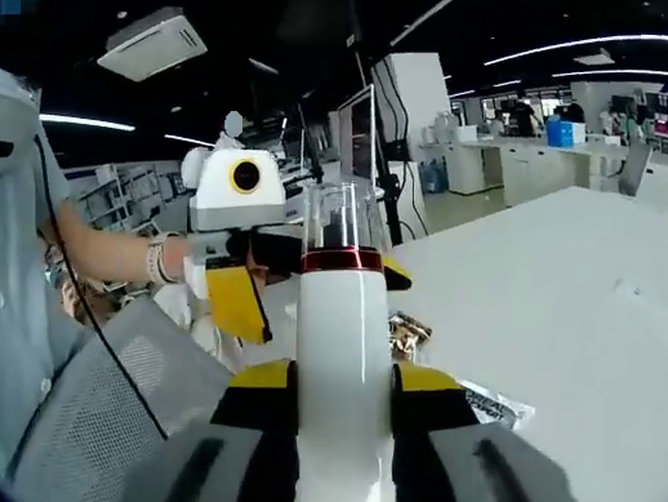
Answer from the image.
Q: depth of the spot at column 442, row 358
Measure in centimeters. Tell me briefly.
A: The spot at column 442, row 358 sits 28.9cm from the camera.
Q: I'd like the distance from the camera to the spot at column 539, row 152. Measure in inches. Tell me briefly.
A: Looking through the camera, the spot at column 539, row 152 is about 75.7in away.
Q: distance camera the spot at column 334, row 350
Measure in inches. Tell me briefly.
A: The spot at column 334, row 350 sits 3.6in from the camera.
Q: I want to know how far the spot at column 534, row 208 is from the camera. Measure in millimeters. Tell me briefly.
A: The spot at column 534, row 208 sits 625mm from the camera.
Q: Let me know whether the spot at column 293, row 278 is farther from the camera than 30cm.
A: yes
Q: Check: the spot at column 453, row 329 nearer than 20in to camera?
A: yes
